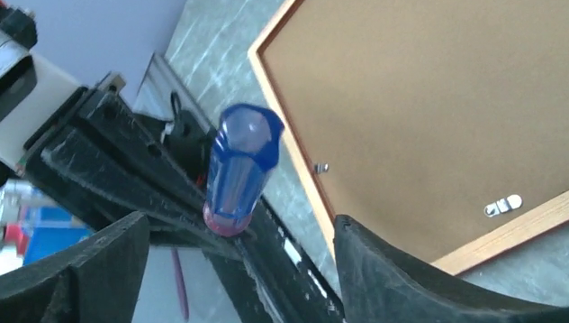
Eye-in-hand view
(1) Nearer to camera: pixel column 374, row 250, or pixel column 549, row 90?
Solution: Pixel column 374, row 250.
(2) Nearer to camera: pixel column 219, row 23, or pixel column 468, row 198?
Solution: Pixel column 468, row 198.
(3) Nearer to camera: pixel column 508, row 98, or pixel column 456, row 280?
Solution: Pixel column 456, row 280.
